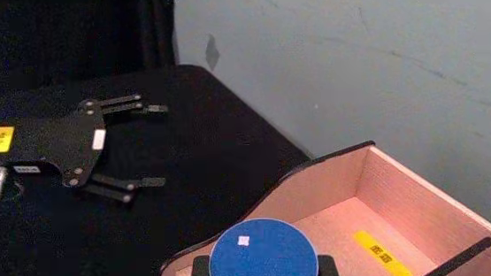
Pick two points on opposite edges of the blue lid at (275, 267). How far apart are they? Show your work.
Actual size ≈ 4.6 cm
Edge pixels: (209, 267), (318, 267)
Size in pixels = 318 − 209 = 109 px
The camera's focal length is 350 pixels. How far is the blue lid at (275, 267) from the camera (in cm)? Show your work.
Distance from the camera = focal length × actual size / size in pixels = 350 × 4.6 / 109 = 14.8 cm
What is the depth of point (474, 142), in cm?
29.5
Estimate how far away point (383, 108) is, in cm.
37.2
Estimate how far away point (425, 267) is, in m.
0.25
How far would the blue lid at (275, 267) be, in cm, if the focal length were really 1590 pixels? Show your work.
Distance from the camera = focal length × actual size / size in pixels = 1590 × 4.6 / 109 = 67.1 cm
